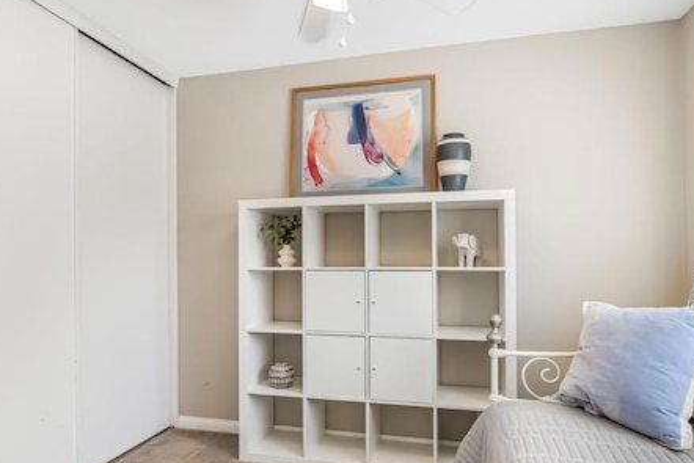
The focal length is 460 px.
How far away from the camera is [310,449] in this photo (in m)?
2.55

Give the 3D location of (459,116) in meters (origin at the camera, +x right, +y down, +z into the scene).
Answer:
(0.66, -0.68, 2.87)

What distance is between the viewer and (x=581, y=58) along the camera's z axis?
9.05 ft

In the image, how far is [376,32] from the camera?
270 cm

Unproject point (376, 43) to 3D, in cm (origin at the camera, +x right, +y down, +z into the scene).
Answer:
(16, -111, 283)

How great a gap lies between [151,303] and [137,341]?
0.27 m

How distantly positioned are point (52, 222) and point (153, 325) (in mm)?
1042

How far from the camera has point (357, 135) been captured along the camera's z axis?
9.61 feet

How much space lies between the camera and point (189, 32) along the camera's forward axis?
263cm

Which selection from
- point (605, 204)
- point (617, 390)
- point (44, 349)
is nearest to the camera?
point (617, 390)

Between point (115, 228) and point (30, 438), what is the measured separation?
3.91 feet

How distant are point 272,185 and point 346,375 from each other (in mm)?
1329

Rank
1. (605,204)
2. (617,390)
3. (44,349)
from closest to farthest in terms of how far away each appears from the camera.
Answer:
1. (617,390)
2. (44,349)
3. (605,204)

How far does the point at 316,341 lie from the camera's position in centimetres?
254

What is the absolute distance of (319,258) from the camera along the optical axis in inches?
112

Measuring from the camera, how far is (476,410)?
234 cm

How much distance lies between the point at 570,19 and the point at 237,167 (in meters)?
2.11

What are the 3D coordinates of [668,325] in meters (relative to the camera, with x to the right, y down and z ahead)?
(1.03, 0.31, 1.55)

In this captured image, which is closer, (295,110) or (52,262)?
(52,262)

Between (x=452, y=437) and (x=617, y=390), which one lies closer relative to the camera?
(x=617, y=390)

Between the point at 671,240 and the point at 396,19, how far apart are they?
1.89 metres

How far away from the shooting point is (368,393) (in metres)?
2.47
